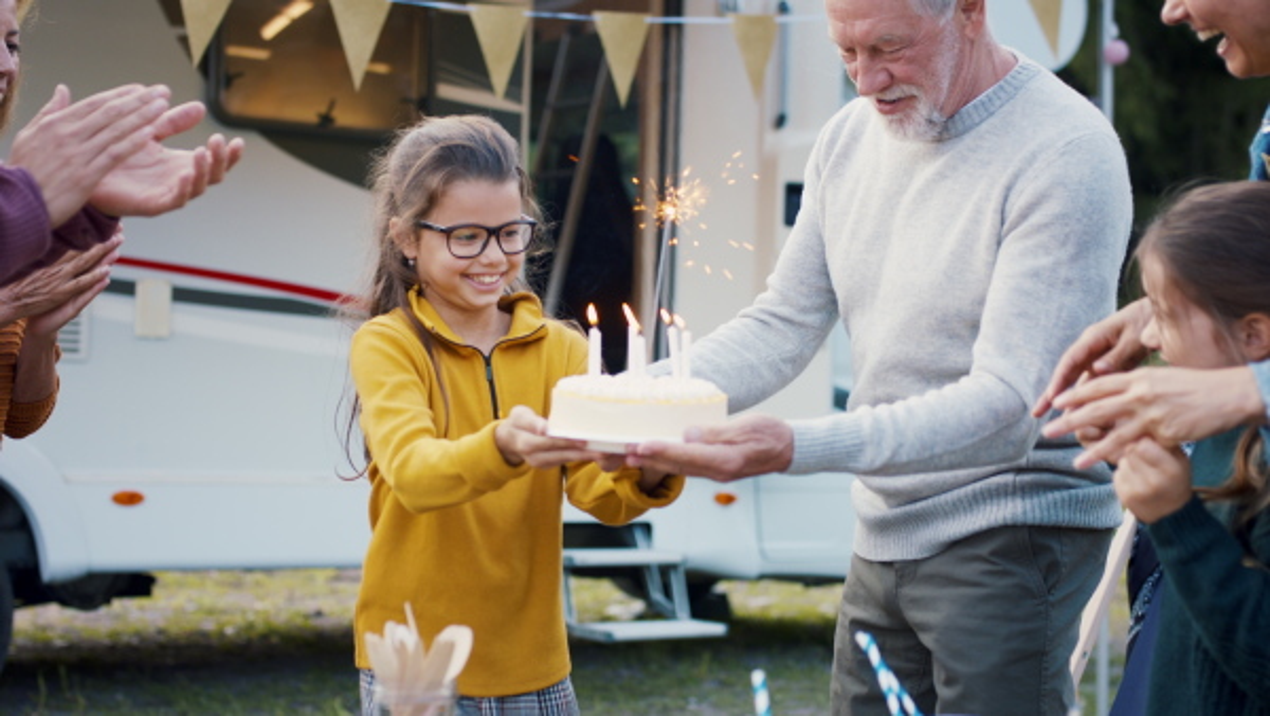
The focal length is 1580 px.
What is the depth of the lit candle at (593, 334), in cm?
244.1
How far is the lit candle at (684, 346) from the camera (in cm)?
245.9
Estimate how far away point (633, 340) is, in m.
2.449
